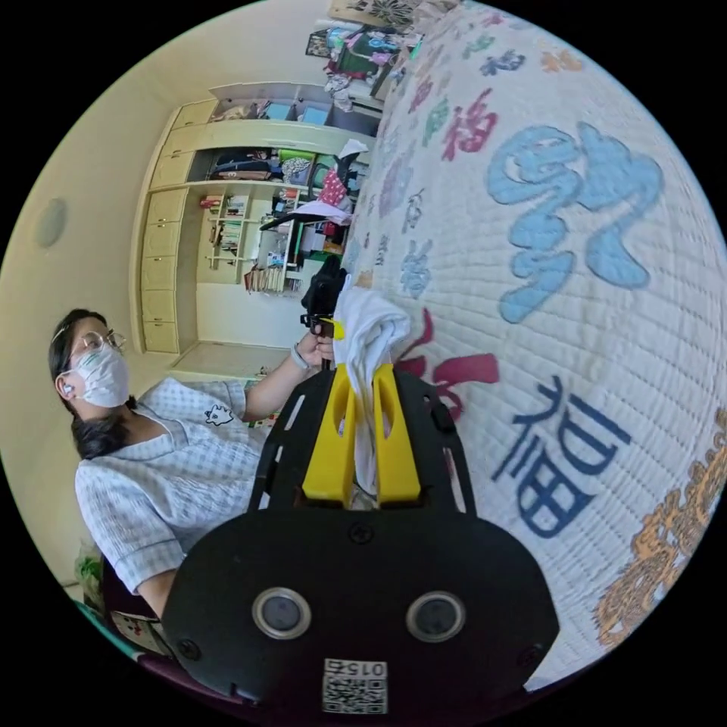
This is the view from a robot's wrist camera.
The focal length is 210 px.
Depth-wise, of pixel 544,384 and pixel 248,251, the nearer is pixel 544,384.
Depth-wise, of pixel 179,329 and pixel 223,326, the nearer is pixel 179,329.
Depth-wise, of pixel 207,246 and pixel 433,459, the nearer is pixel 433,459.
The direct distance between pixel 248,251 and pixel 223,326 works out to 3.7 feet.
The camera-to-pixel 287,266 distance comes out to 7.2 feet.
